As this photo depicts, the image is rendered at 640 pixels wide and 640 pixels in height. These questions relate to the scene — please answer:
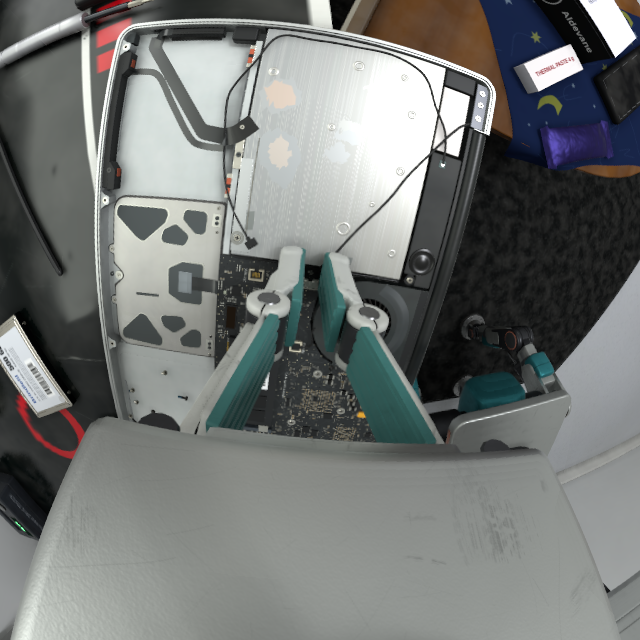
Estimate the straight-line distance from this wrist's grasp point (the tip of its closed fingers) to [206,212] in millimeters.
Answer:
76

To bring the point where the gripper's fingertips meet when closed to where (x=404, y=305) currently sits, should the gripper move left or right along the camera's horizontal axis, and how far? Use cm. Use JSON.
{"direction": "right", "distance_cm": 5.7}

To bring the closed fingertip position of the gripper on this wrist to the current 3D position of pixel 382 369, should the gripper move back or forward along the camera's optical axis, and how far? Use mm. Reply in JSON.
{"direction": "back", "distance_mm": 66}

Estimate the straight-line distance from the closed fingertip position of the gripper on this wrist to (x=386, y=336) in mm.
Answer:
69

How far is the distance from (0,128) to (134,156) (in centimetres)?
15.0

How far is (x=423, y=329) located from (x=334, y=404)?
3.30 inches

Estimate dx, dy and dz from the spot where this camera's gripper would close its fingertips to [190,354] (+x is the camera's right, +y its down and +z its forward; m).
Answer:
(-0.087, 0.043, 0.048)

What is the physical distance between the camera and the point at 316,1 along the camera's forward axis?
135 millimetres

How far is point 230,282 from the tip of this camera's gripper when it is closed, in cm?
5.4

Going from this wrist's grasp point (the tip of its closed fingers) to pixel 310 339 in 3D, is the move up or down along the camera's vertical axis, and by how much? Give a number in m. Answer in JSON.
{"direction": "down", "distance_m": 0.032}

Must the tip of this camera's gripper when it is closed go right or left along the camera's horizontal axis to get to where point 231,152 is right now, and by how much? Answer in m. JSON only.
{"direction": "left", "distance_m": 0.046}

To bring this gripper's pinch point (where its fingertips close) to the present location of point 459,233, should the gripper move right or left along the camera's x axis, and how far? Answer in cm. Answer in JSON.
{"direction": "right", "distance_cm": 8.9}

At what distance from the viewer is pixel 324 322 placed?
0.508 feet

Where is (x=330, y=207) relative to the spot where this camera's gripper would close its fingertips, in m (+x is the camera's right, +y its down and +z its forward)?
(0.010, -0.043, 0.004)

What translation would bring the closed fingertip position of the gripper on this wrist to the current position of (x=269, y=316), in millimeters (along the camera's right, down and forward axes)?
(-14, 18, -55)

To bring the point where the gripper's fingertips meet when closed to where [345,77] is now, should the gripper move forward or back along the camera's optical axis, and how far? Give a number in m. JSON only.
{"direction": "back", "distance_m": 0.028}

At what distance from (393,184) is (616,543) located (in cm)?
232.5

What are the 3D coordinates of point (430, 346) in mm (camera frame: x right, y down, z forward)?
(389, 93, 1122)

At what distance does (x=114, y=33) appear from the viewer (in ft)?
0.42

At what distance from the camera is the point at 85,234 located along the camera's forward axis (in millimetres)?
188
